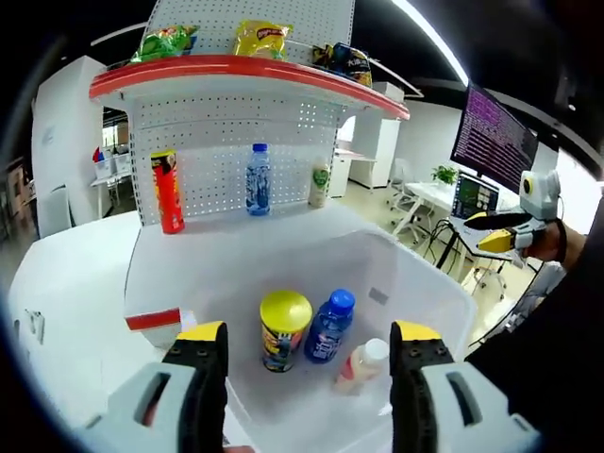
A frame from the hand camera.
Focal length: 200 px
Which sits further from the lens, the white-capped pale bottle at x=359, y=366 or the white counter at x=236, y=250? Tell me briefly.
Probably the white counter.
Determine whether the white plastic shopping basket at x=415, y=274 is positioned at a distance of less than 0.2 m from the camera.
No
Length of the straight line joining the spot at pixel x=284, y=193 and the white plastic shopping basket at x=415, y=274? Tell me briefly.
0.504 m
